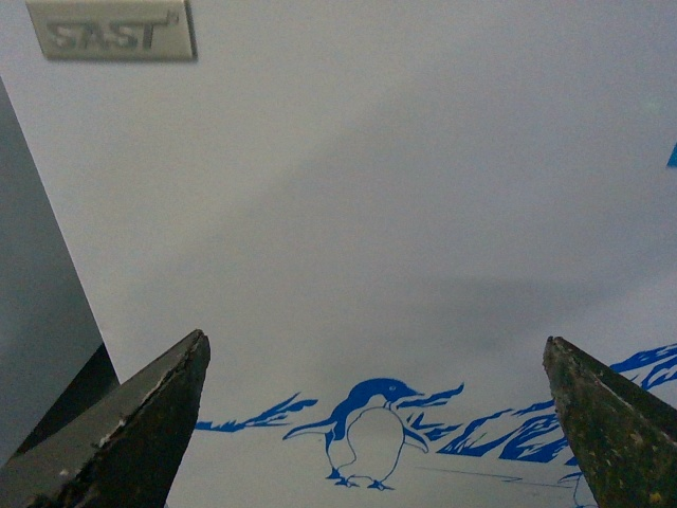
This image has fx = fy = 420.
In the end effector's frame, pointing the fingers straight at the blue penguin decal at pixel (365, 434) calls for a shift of 0.4 inches to the right and 6.9 inches down.
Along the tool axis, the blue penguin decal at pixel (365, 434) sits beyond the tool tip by 4.3 inches.
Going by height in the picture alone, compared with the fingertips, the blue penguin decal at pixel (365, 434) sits lower.
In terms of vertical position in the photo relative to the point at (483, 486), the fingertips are further up.
